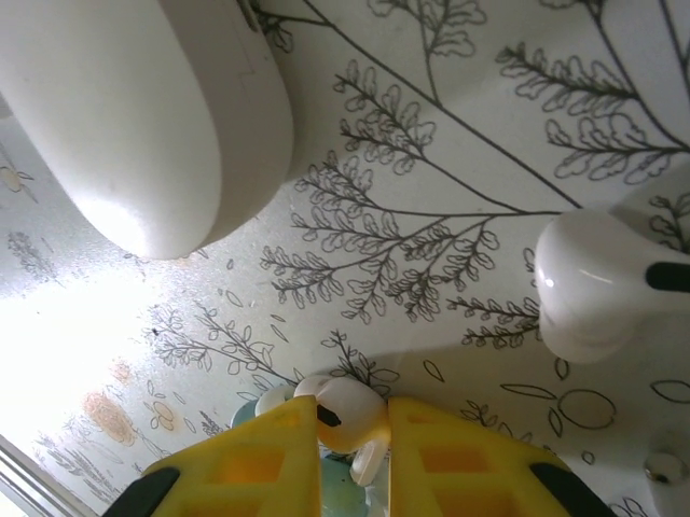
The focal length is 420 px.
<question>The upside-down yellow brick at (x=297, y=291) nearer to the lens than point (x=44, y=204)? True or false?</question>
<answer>I don't see the upside-down yellow brick anywhere in the frame.</answer>
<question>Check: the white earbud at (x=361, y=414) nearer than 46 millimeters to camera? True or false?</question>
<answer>False</answer>
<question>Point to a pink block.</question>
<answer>No pink block in view, so I can't say.</answer>
